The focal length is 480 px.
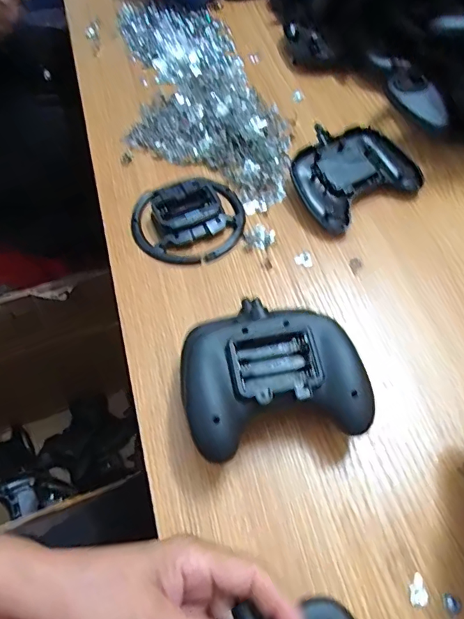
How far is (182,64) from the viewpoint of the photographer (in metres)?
0.577

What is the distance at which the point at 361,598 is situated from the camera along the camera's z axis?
11.58 inches

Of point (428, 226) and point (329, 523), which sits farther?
point (428, 226)

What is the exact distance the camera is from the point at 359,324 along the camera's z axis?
0.392m

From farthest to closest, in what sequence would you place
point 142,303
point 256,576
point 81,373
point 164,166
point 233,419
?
point 81,373, point 164,166, point 142,303, point 233,419, point 256,576

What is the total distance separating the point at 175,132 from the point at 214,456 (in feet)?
1.137

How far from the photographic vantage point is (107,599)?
0.239 meters

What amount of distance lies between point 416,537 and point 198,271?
26.0 centimetres

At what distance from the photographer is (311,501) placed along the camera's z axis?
32.5 centimetres

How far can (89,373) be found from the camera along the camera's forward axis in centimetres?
99.7

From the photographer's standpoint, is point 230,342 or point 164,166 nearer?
point 230,342

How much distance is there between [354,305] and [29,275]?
59.3cm

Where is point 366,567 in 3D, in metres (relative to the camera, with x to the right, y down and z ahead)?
(0.085, 0.164, 0.304)

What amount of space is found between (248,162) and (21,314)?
478 millimetres

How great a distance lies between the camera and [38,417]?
3.453 ft

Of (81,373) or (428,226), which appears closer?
(428,226)

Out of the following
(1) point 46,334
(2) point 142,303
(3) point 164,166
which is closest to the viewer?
(2) point 142,303

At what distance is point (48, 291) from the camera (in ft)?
2.468

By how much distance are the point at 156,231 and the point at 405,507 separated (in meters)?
0.300

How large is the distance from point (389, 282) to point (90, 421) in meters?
0.834

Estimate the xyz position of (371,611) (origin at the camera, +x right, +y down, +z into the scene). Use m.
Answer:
(0.085, 0.183, 0.290)

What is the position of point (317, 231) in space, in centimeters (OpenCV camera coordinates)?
(7.9, -7.2, 44.2)

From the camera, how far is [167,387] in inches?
14.33
